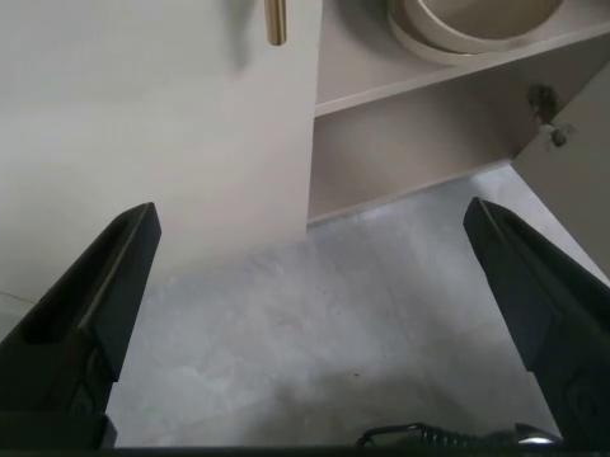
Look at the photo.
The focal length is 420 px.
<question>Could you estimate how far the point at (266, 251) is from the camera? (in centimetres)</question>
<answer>about 77 centimetres</answer>
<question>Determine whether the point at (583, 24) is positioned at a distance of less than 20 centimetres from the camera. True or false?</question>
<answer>false</answer>
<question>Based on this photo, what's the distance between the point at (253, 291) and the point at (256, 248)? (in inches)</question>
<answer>about 5 inches</answer>
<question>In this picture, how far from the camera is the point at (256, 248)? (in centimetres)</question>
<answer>about 64 centimetres</answer>
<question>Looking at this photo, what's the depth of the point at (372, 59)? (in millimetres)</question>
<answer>about 417 millimetres</answer>
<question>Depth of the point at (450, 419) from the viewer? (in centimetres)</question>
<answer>about 68 centimetres</answer>
